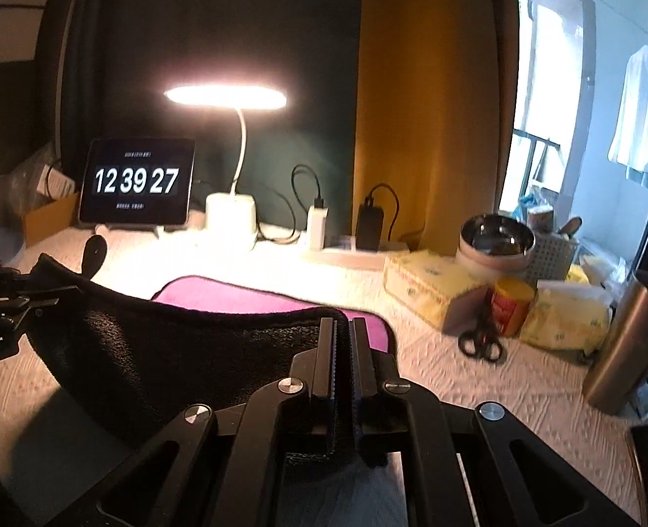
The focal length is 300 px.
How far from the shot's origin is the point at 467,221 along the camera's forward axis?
1.415ft

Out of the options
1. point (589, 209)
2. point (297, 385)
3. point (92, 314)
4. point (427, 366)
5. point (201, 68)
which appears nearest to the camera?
point (297, 385)

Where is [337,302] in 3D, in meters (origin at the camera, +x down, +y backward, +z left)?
(0.051, -0.395, -0.018)

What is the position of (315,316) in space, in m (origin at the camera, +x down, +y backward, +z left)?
(0.027, -0.155, 0.004)

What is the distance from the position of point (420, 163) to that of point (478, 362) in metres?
0.318

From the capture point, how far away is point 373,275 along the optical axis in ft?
1.539

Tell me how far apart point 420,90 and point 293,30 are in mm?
231

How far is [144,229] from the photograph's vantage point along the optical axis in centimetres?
51.9

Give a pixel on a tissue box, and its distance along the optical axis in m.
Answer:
(423,283), 0.361 m

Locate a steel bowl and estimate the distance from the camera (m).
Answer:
(495, 233), 0.414 m

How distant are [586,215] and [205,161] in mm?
2413

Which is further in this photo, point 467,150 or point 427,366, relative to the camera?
point 467,150

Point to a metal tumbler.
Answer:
(630,337)

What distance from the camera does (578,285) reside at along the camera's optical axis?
0.290m

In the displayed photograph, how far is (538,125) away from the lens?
1678mm

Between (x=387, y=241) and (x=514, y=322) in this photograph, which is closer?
(x=514, y=322)

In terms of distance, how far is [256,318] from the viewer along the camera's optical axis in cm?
16.4

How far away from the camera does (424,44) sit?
1.180ft

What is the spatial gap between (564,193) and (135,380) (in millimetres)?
2408

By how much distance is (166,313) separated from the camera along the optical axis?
16.5 centimetres
